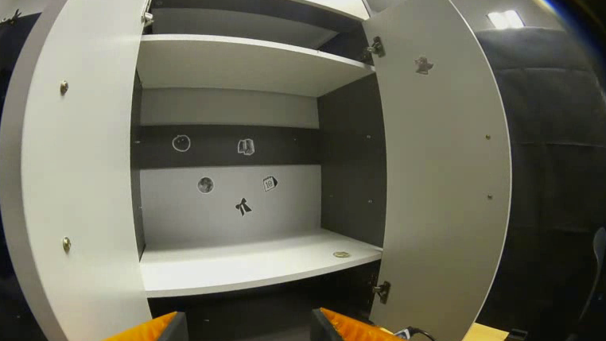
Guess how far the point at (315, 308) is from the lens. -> 53.6 centimeters
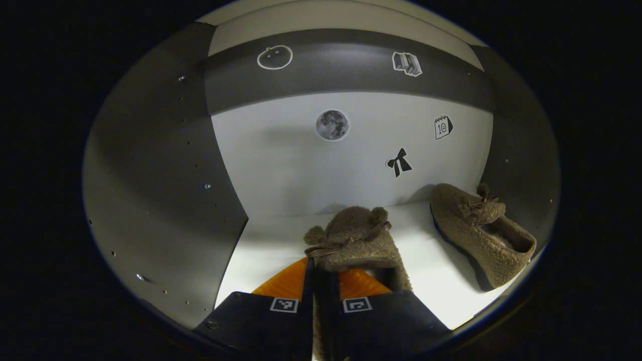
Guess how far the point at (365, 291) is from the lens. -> 7.7 centimeters
